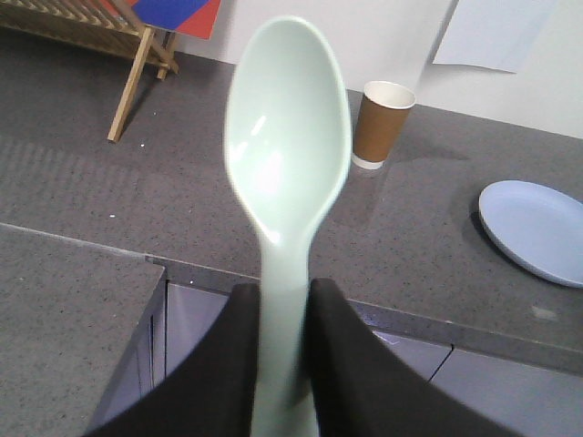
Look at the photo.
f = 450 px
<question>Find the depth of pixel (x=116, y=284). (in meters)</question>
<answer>0.529 m</answer>
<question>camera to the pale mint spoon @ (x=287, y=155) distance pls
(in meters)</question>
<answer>0.145 m</answer>
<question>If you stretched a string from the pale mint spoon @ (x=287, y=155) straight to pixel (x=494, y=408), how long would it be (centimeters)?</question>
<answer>69.8 cm</answer>
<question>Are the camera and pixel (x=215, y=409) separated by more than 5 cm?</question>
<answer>yes</answer>
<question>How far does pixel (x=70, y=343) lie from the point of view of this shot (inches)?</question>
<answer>18.4 in</answer>
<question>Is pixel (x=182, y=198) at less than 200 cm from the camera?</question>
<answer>yes</answer>
